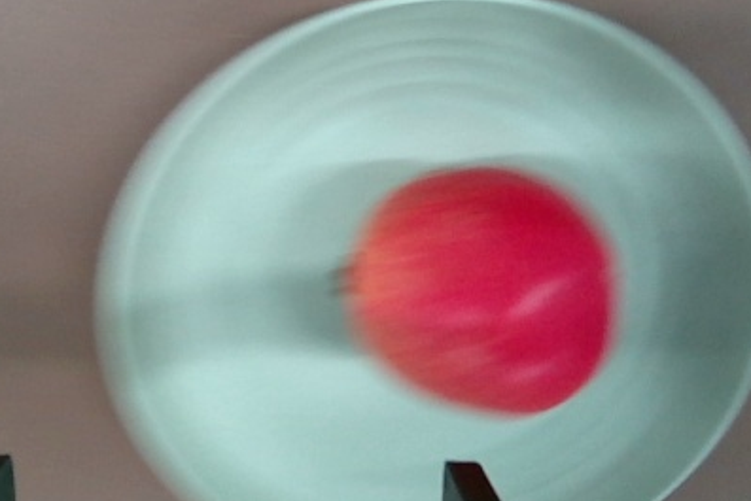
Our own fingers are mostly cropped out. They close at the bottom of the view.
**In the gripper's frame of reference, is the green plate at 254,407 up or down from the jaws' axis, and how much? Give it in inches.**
1.1 inches down

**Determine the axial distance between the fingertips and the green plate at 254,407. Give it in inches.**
4.4 inches

